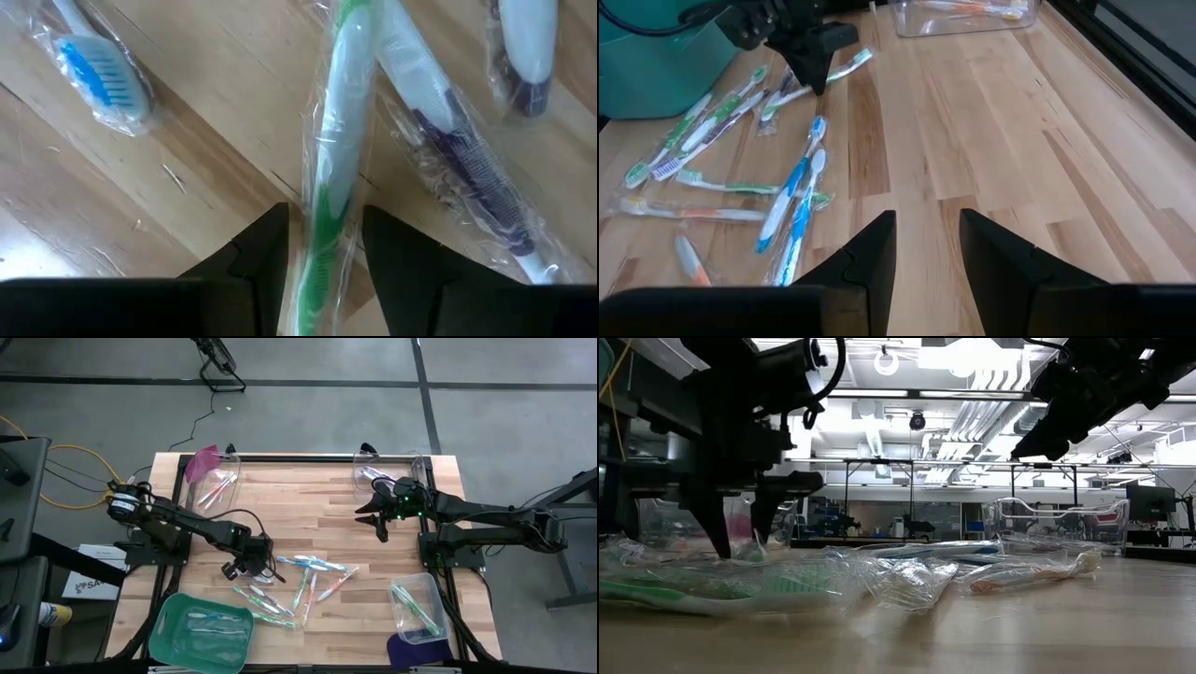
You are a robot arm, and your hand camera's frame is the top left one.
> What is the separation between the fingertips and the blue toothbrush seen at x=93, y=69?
92 millimetres
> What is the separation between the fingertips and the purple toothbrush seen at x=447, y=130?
50 millimetres
